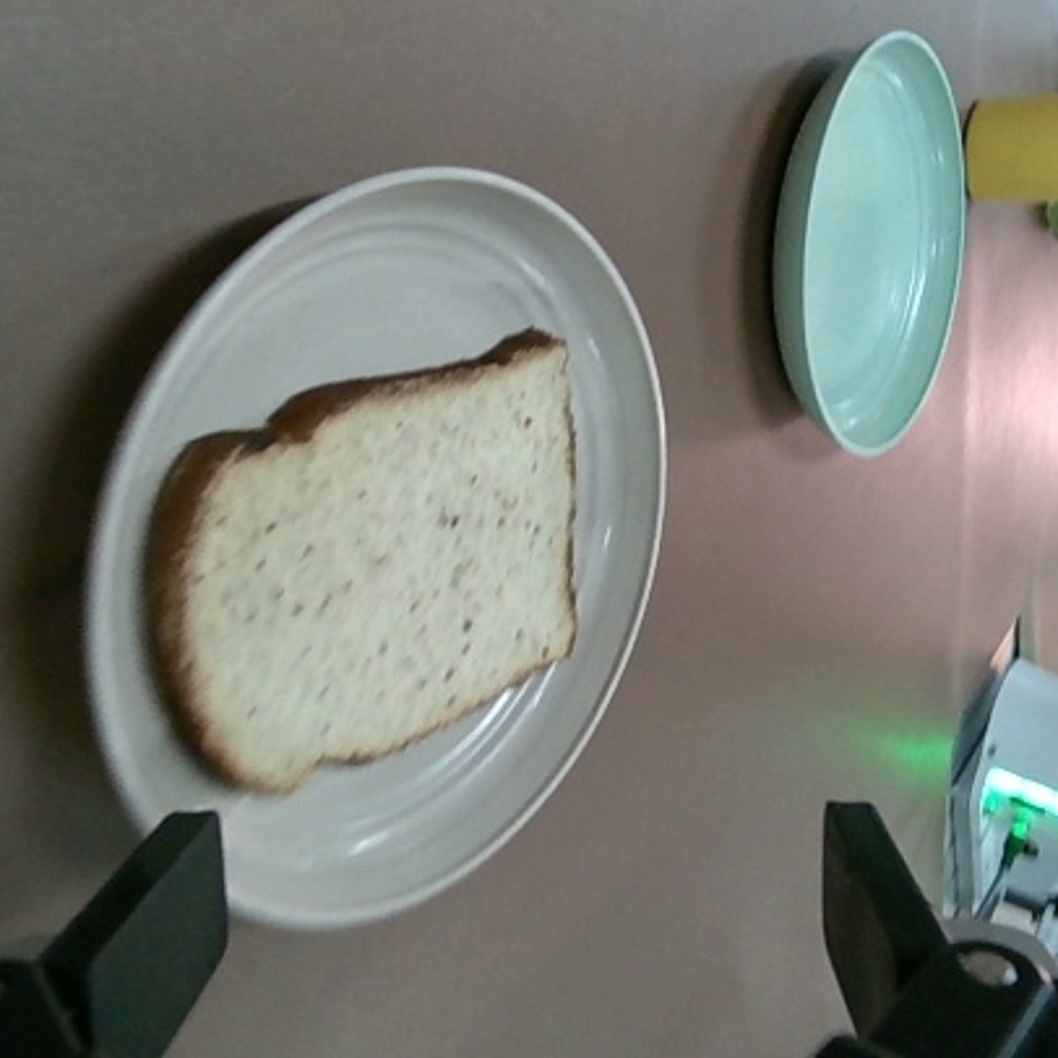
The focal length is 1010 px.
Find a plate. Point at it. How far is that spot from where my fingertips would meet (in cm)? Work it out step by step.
Where the fingertips would meet: pixel (531, 825), depth: about 16.4 cm
Plate: pixel (379, 251), depth: about 25.0 cm
Ahead = object depth - fingertip depth = 25.0 - 16.4 = 8.6 cm
Right of the fingertips: about -4.3 cm
Down from the fingertips: about -11.0 cm
Total distance = sqrt(ahead^2 + right^2 + down^2) = sqrt(8.6^2 + (-4.3)^2 + (-11.0)^2) = 14.6 cm
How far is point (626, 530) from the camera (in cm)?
35.1
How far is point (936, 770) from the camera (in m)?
0.783
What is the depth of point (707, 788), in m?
0.469
